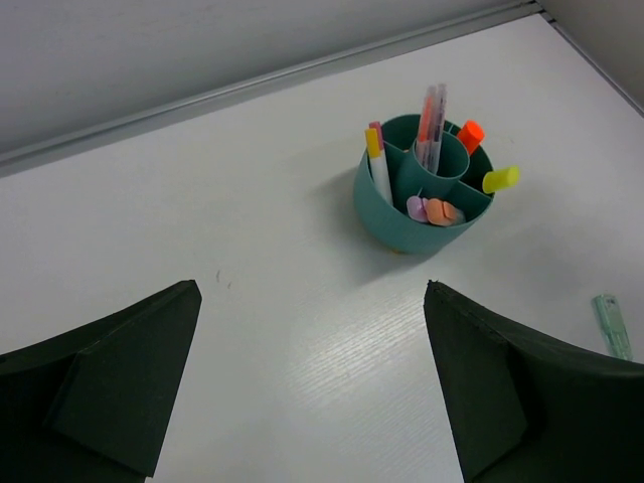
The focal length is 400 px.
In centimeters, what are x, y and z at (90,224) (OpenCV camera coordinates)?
(-26.3, -1.9, 43.7)

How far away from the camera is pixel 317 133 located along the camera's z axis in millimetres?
542

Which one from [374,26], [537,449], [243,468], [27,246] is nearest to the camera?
[537,449]

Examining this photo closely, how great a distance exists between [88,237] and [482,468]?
45.3cm

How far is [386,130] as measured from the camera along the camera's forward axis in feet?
1.503

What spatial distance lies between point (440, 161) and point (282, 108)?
0.238 meters

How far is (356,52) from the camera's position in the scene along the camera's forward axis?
0.649 metres

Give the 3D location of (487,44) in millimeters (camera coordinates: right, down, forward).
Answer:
(285, -347, 688)

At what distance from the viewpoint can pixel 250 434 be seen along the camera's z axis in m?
0.377

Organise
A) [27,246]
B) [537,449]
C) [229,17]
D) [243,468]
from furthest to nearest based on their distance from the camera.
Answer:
[229,17] → [27,246] → [243,468] → [537,449]

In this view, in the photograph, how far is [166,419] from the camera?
0.401ft

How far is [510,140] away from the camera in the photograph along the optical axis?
0.598 m

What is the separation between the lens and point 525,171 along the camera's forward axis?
577 millimetres

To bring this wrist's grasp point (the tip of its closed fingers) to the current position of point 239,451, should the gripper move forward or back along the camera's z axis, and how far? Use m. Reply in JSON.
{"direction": "forward", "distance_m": 0.221}

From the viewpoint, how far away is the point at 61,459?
0.247 feet

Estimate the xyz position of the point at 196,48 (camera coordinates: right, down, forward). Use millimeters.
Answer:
(-171, -256, 519)

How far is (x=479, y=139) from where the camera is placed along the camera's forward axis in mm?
411

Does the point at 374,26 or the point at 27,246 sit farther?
the point at 374,26

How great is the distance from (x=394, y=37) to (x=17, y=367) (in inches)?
29.22

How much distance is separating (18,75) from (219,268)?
305 millimetres

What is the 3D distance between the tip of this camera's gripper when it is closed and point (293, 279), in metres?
0.303

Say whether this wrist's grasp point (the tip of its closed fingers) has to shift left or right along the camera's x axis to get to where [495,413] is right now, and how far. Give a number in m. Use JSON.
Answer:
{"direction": "right", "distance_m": 0.045}

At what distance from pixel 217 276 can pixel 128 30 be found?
0.304m

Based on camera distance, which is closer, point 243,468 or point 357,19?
point 243,468

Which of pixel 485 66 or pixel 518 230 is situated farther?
pixel 485 66

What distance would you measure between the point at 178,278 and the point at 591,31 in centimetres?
89.5

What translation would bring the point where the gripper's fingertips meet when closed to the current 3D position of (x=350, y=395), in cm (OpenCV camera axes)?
(3.3, 14.1, 25.8)
